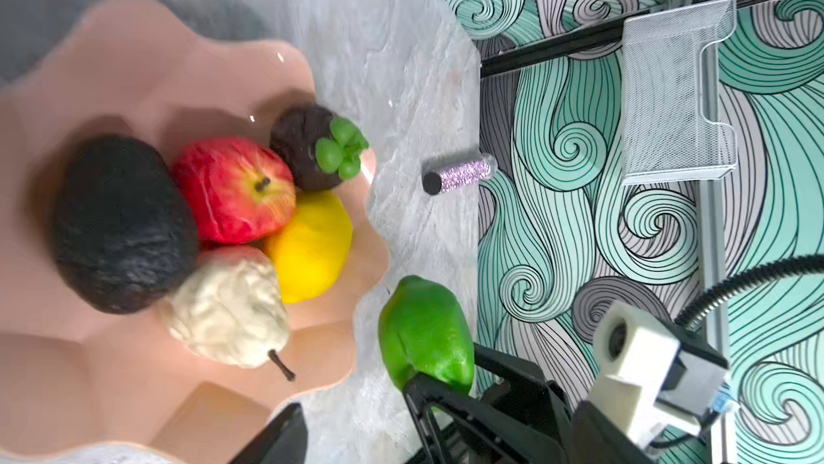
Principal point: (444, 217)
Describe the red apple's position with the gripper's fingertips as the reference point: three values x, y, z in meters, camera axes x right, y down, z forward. [-0.117, -0.071, 0.098]
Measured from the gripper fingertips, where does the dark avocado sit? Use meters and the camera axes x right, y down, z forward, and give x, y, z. [-0.142, -0.052, 0.053]
